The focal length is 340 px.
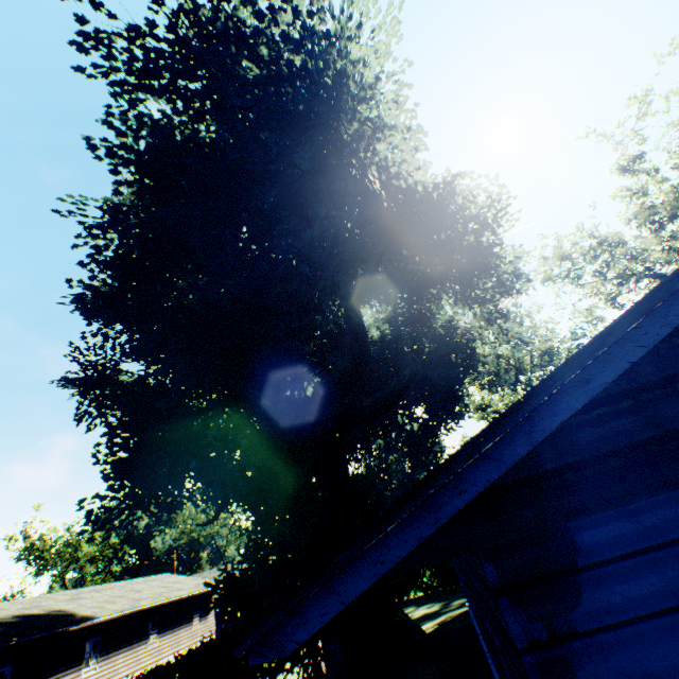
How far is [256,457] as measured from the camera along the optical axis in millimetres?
16156

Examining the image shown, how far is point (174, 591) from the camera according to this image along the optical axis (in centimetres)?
2622

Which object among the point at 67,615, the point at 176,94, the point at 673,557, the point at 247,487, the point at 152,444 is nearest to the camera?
the point at 673,557

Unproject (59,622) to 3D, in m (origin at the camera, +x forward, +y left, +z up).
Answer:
(17.92, 14.76, -14.93)

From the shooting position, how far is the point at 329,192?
13820mm

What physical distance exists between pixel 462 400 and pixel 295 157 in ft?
61.5

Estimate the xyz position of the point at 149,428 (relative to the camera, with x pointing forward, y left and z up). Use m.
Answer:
(16.17, 9.07, -4.22)

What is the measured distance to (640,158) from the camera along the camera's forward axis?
21.3m

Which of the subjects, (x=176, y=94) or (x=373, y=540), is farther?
(x=176, y=94)

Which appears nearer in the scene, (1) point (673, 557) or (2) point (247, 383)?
(1) point (673, 557)

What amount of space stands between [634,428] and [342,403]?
50.7ft

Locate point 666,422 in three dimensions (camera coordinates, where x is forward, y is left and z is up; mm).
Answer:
(2082, -2007, -511)

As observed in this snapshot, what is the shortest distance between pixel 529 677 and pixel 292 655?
14.1m

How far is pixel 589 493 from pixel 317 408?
15.7m

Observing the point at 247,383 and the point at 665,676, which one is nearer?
the point at 665,676

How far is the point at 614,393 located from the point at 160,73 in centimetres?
1288

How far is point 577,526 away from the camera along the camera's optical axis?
1.95m

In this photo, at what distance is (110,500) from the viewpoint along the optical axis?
1794 centimetres

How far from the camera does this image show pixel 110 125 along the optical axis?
12.0 m

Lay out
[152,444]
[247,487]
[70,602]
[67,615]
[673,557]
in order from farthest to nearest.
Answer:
1. [70,602]
2. [67,615]
3. [152,444]
4. [247,487]
5. [673,557]

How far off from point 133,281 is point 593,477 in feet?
70.6

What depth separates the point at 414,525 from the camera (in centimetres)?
170

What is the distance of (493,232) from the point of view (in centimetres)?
1736
